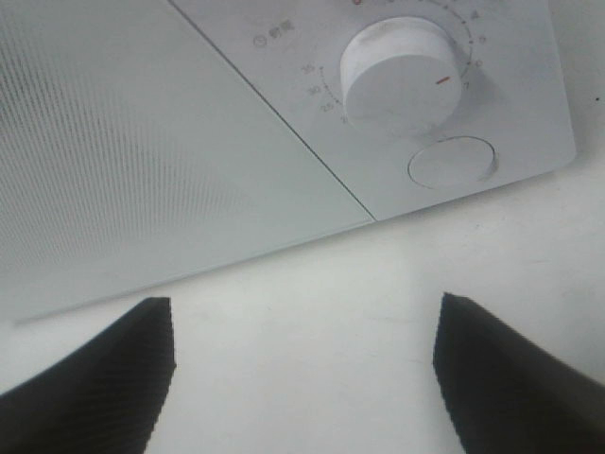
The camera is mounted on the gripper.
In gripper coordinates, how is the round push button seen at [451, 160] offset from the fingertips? 65 millimetres right, 20 millimetres up, 91 millimetres forward.
